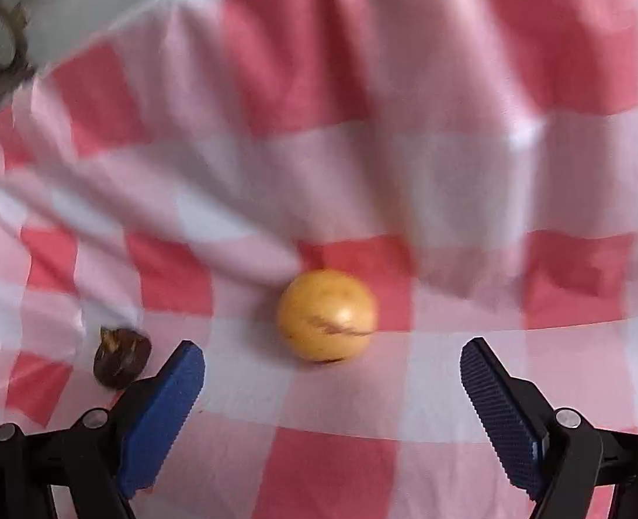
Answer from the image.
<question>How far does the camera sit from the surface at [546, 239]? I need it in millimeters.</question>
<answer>130 millimeters</answer>
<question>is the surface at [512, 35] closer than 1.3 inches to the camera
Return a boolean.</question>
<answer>false</answer>
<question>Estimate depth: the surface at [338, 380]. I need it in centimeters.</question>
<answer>16 centimeters</answer>
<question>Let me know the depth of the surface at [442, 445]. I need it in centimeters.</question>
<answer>13 centimeters</answer>
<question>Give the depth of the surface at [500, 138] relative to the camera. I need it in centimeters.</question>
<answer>10 centimeters</answer>
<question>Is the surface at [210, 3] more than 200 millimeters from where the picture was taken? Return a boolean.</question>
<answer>false</answer>
